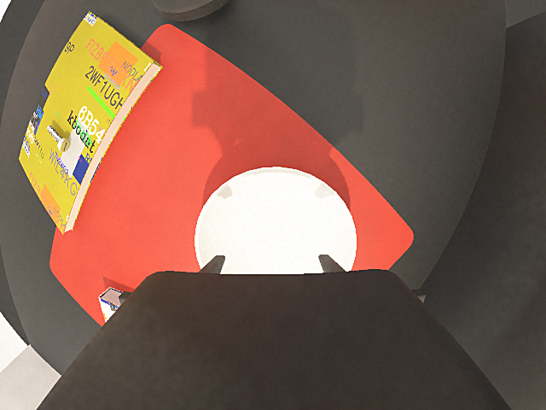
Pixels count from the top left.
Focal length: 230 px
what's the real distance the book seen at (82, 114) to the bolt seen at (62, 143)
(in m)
0.037

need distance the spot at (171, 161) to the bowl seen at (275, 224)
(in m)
0.111

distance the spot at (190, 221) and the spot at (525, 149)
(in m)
0.738

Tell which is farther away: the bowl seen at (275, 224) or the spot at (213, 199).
bowl seen at (275, 224)

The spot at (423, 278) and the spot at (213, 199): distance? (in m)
0.235

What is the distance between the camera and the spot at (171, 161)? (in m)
0.193

